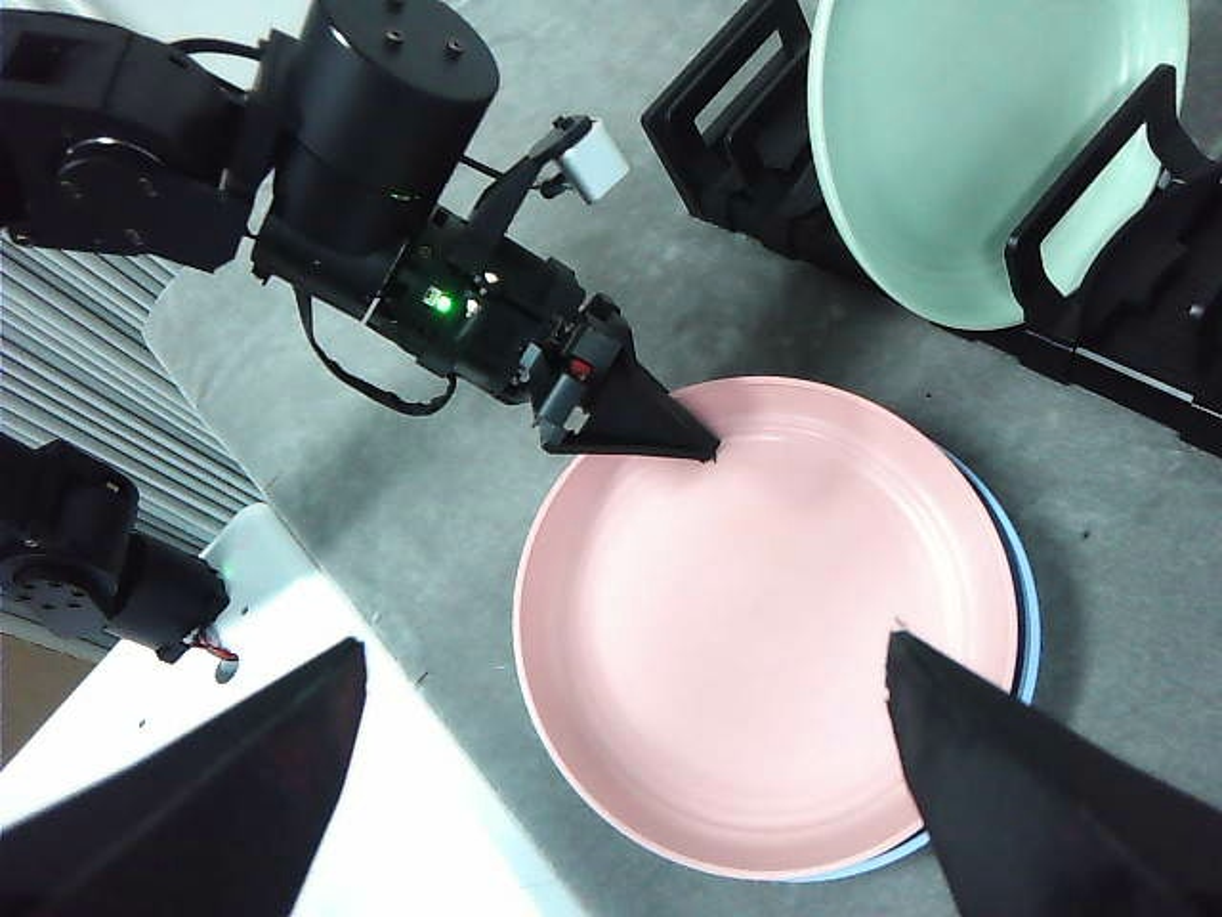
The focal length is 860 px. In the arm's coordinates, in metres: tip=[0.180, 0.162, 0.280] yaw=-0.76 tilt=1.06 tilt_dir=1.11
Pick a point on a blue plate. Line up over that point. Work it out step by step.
Blue plate: at (1028, 612)
Where the gripper would land: (955, 913)
Offset right in the image ≈ 0.051 m
Offset up in the image ≈ 0.097 m
Image right, in the arm's axes = (cos(yaw), sin(yaw)) = (cos(-0.76), sin(-0.76)) = (0.725, -0.689)
Image up, in the arm's axes = (-sin(yaw), cos(yaw)) = (0.689, 0.725)
Move = offset right · image right + offset up · image up = 0.051 · (0.725, -0.689) + 0.097 · (0.689, 0.725) = (0.104, 0.035) m
Goal = tip + move = (0.180, 0.162) + (0.104, 0.035) = (0.284, 0.197) m
Distance to move = √(0.104² + 0.035²) = 0.110 m
Already lined up (within 0.02 m)? 0.110 ≥ 0.02, so no
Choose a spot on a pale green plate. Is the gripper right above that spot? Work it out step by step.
Pale green plate: at (974, 134)
Where the gripper would land: (955, 913)
Offset right in the image ≈ 0.084 m
Offset up in the image ≈ 0.284 m
Image right, in the arm's axes = (cos(yaw), sin(yaw)) = (cos(-0.76), sin(-0.76)) = (0.725, -0.689)
Image up, in the arm's axes = (-sin(yaw), cos(yaw)) = (0.689, 0.725)
Move = offset right · image right + offset up · image up = 0.084 · (0.725, -0.689) + 0.284 · (0.689, 0.725) = (0.257, 0.148) m
Goal = tip + move = (0.180, 0.162) + (0.257, 0.148) = (0.437, 0.310) m
Distance to move = √(0.257² + 0.148²) = 0.297 m
Lined up (within 0.02 m)? 0.297 ≥ 0.02, so no
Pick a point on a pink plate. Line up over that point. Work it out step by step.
Pink plate: at (764, 612)
Where the gripper would land: (955, 913)
Offset right in the image ≈ -0.054 m
Offset up in the image ≈ 0.121 m
Image right, in the arm's axes = (cos(yaw), sin(yaw)) = (cos(-0.76), sin(-0.76)) = (0.725, -0.689)
Image up, in the arm's axes = (-sin(yaw), cos(yaw)) = (0.689, 0.725)
Move = offset right · image right + offset up · image up = -0.054 · (0.725, -0.689) + 0.121 · (0.689, 0.725) = (0.044, 0.125) m
Goal = tip + move = (0.180, 0.162) + (0.044, 0.125) = (0.224, 0.287) m
Distance to move = √(0.044² + 0.125²) = 0.133 m
Already lined up (within 0.02 m)? 0.133 ≥ 0.02, so no
